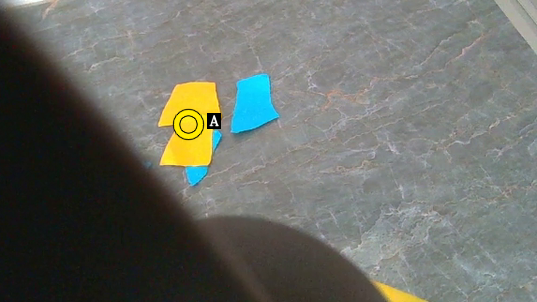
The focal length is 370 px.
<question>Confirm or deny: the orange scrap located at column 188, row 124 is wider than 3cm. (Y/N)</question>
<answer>Y</answer>
